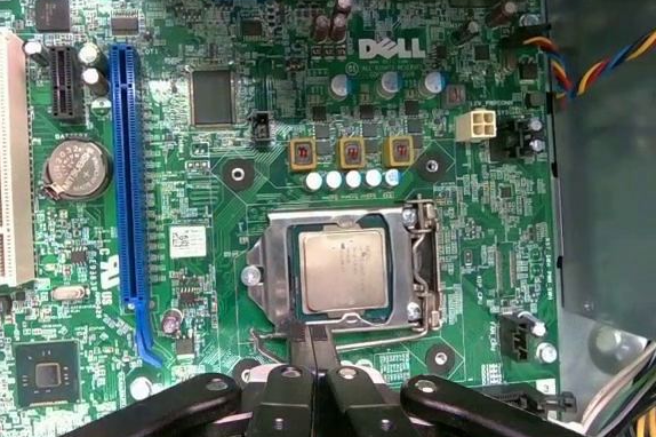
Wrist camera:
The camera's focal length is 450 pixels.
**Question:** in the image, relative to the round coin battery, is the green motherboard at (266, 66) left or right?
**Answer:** Right.

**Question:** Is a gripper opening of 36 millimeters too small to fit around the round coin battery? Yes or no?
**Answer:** No.

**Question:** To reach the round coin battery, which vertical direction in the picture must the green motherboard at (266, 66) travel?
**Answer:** Down.

